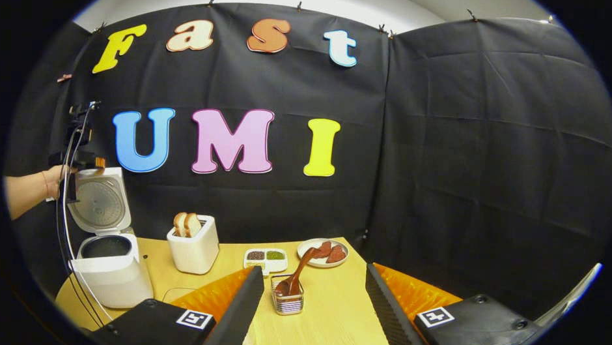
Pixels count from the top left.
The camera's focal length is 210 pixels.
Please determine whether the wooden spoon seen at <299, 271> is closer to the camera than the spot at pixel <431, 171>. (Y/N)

Y

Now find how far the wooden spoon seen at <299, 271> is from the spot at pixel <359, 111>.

87.3cm

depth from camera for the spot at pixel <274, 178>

91.6cm

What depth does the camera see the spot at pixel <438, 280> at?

69.6cm

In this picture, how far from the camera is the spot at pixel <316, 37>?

86.7cm

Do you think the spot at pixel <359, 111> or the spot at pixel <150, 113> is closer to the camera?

The spot at pixel <150, 113>

